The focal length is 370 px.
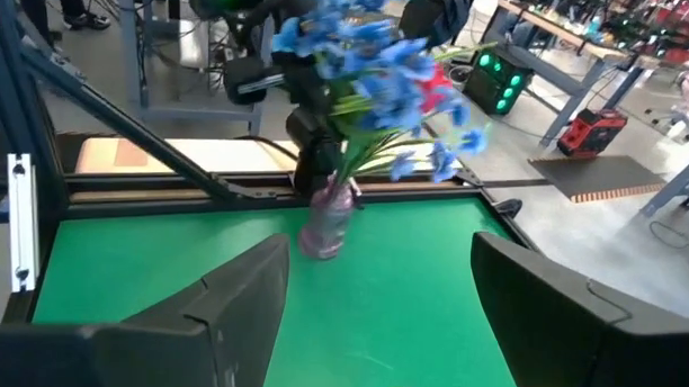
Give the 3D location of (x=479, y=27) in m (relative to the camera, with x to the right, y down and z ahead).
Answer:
(1.511, -1.866, 4.050)

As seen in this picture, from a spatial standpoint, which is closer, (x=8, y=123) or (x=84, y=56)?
(x=8, y=123)

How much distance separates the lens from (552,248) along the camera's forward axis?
84.33 inches

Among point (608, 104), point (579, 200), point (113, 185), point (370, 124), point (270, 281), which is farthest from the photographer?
point (608, 104)

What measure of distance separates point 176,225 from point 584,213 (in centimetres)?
279.5

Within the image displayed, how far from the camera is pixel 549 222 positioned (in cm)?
234.2

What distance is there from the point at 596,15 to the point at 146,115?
358.0 centimetres

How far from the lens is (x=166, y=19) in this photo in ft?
8.532

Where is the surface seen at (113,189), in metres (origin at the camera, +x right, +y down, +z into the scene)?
(-0.337, -0.006, 0.525)

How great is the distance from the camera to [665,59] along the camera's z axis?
304.2cm

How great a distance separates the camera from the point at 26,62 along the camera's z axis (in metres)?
0.350

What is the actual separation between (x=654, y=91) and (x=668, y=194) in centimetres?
307.6

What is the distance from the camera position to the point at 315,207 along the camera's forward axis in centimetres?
49.0

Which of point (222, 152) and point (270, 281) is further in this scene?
point (222, 152)

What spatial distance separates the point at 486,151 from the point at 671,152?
259.9 cm

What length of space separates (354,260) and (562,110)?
3.300m

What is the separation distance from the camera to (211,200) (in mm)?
545

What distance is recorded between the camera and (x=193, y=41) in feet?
8.223

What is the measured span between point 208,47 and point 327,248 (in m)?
2.357

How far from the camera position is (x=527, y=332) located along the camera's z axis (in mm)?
79

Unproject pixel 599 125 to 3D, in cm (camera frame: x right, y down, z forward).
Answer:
(213.8, -57.1, 302.4)

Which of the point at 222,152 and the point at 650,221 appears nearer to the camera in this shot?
the point at 222,152

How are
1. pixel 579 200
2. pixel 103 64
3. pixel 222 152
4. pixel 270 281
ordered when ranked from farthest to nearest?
pixel 579 200 > pixel 103 64 > pixel 222 152 > pixel 270 281
